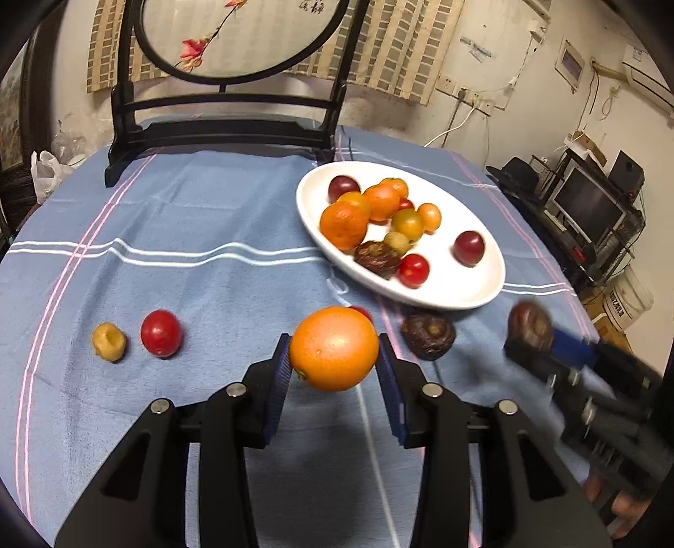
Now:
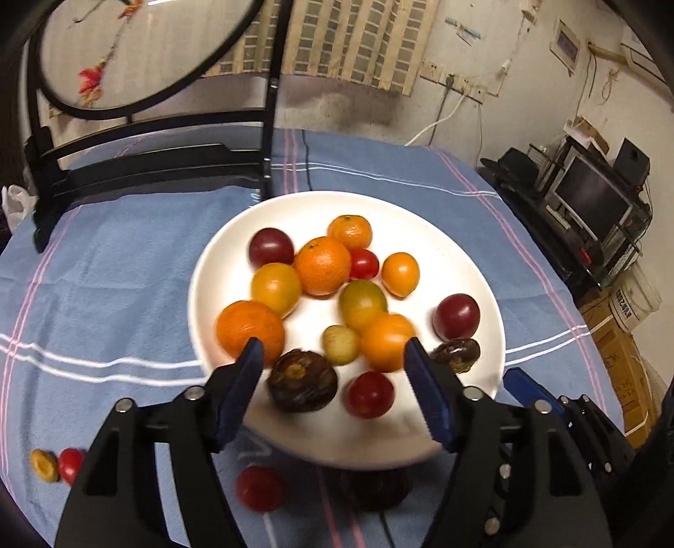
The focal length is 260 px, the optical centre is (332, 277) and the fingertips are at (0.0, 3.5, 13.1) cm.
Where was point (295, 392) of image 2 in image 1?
[378, 257]
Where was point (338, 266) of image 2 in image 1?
[393, 200]
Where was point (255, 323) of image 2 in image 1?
[354, 213]
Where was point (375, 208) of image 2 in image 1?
[410, 177]
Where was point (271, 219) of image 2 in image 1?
[343, 172]
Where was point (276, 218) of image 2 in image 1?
[346, 172]
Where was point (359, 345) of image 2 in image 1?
[409, 244]
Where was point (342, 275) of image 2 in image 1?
[394, 207]
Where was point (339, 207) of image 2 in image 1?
[384, 174]
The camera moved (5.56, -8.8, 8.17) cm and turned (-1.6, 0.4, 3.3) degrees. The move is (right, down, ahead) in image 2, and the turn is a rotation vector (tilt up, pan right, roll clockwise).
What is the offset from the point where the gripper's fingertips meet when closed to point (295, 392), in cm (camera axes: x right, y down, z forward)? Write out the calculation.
Same point in image 1: (378, 257)
Lens distortion: small
Without the rotation = (378, 257) rotated by (1.6, -0.4, -3.3) degrees = (375, 247)
Disparity in y = 247 − 392 = -145 px
Pixels from centre = 247 − 277 = -30 px
Depth = (focal length × move down − pixels from centre × move ahead) / disparity = (260 × (-8.8) − (-30) × 8.17) / (-145) = (-2288 − (-245.1)) / (-145) = -2042.9 / (-145) = 14.1 cm
Right of the camera ≈ -2.2 cm
Down from the camera ≈ 6.8 cm
Offset = (right, down, depth) − fingertips = (-2.2, 6.8, 14.1) − (0.0, 3.5, 13.1) = (-2.2, 3.3, 1.0) cm
Between the fingers? no
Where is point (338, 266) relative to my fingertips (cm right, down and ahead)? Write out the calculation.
Same point in image 1: (393, 200)
Lens distortion: too large to triangulate
Depth ≈ 18.9 cm
Right of the camera = (x − centre x) × depth / focal length = (338 − 332) × 18.9 / 260 = 0.4 cm
Down from the camera = (y − centre y) × depth / focal length = (266 − 277) × 18.9 / 260 = -0.8 cm
Offset = (right, down, depth) − fingertips = (0.4, -0.8, 18.9) − (0.0, 3.5, 13.1) = (0.4, -4.3, 5.8) cm
Between the fingers? no
